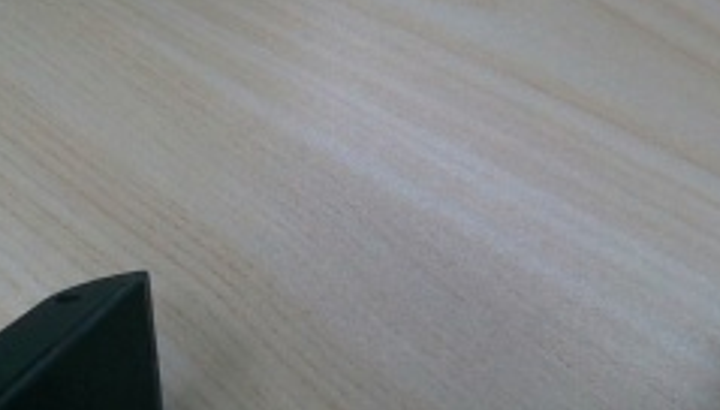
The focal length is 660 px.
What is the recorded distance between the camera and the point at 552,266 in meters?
0.105

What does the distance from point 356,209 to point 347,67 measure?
3.2 cm

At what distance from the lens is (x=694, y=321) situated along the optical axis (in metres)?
0.098

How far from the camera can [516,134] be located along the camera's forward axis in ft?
0.390

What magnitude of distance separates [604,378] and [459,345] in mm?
22

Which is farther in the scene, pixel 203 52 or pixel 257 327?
pixel 203 52

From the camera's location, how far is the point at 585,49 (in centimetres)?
12.8

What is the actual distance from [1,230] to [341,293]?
5.9cm

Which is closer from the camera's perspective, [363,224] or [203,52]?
[363,224]

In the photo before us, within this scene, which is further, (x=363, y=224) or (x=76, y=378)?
(x=363, y=224)

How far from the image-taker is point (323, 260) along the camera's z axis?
108 millimetres

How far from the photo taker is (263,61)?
0.131m

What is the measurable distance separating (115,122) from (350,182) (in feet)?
0.151

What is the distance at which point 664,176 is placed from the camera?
11.2cm

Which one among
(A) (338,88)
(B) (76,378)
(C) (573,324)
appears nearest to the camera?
(B) (76,378)

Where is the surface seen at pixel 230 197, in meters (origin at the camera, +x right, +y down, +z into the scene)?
(-0.022, -0.001, 0.115)

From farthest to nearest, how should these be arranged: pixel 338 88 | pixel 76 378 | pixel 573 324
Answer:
pixel 338 88
pixel 573 324
pixel 76 378

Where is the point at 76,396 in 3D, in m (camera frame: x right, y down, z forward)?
(-0.029, 0.019, 0.067)

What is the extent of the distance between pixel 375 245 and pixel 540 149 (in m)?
0.035

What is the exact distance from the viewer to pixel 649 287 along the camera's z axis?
0.102m

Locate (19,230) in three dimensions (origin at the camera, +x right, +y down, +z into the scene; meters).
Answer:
(-0.057, 0.005, 0.115)

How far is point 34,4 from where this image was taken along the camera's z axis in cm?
14.3
